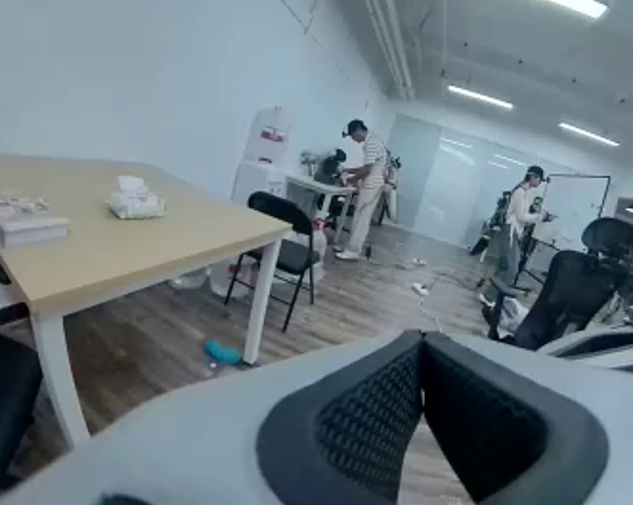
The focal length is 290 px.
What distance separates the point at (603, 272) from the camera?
3 feet, roughly.
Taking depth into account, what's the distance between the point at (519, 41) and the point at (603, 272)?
My estimate is 14 feet.
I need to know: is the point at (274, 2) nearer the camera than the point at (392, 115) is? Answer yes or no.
yes
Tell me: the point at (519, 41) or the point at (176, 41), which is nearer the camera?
That would be the point at (176, 41).
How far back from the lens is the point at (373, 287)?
Approximately 9 feet.
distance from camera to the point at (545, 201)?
It's about 9 feet away.
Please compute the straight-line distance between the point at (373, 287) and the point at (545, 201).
Roughly 8 feet.
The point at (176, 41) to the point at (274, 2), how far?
roughly 3 feet
